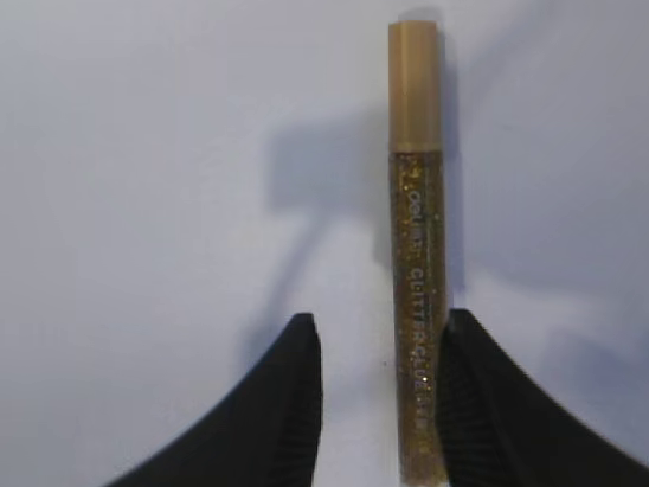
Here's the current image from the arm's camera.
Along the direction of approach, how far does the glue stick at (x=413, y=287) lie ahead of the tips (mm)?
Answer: Looks like 33 mm.
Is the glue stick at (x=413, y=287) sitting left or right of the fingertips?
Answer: From what I can see, right.
